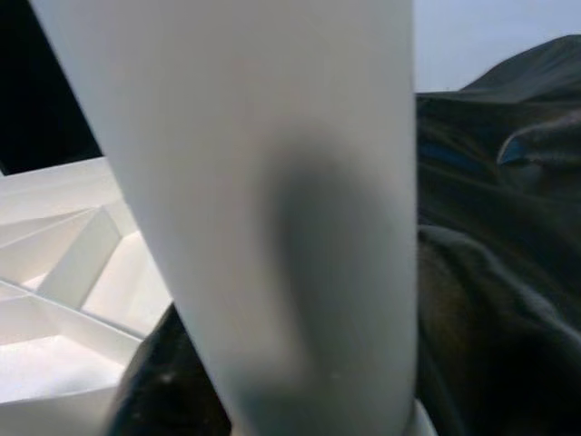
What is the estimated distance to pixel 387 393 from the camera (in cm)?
6.2

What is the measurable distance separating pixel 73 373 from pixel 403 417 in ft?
0.587

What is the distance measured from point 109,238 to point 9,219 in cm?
10.2

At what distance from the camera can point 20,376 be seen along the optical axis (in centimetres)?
18.1

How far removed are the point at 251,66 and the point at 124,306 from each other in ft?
0.725

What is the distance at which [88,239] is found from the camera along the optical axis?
0.269 m

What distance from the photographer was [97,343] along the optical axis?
0.637ft

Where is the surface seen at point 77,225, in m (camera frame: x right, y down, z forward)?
(-0.163, 0.010, 0.279)

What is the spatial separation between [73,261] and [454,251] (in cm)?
25.1

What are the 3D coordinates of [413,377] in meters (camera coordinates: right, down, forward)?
(0.022, 0.029, 0.065)

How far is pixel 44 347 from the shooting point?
19.5 centimetres

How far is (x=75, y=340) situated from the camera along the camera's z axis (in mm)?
198

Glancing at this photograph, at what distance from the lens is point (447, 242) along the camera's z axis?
0.071 m

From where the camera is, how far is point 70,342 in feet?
0.648

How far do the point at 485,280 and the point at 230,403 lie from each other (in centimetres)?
4.8

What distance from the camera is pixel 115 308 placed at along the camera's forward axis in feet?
0.741

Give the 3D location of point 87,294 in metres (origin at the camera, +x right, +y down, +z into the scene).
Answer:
(-0.130, 0.052, 0.233)
